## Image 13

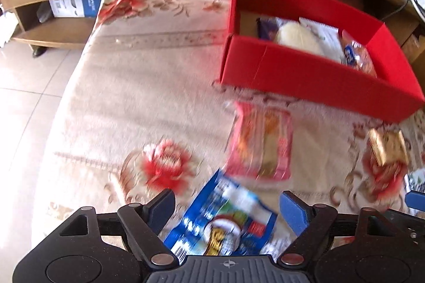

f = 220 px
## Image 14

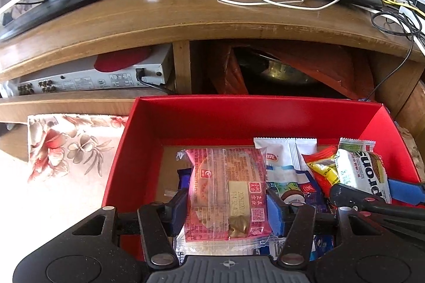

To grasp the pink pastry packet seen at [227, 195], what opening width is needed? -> 4.9 centimeters
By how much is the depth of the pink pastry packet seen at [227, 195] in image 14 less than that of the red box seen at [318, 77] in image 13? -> 7.4 centimeters
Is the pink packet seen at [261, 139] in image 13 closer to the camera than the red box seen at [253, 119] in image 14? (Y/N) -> Y
